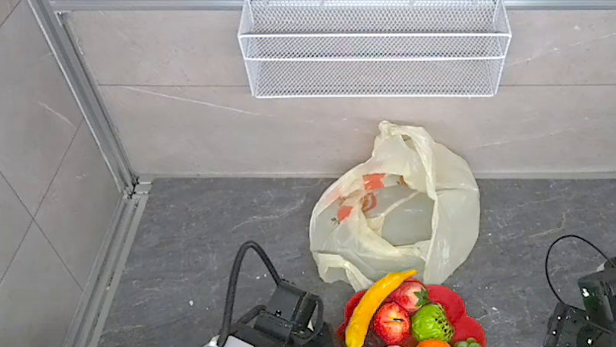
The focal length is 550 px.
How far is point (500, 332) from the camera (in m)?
0.991
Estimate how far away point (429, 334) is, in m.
0.926
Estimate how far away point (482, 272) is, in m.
1.071
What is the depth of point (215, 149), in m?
1.193
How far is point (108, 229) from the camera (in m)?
1.213
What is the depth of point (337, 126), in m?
1.162
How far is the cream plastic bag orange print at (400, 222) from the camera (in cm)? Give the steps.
Edges: (343, 171), (456, 273)
Physical span ≈ 30.1 cm
Span in the image = √((456 − 343)² + (273 − 171)²) = 152 px
Distance from the camera = focal length × physical span / span in the image = 550 × 30.1 / 152 = 108.9 cm
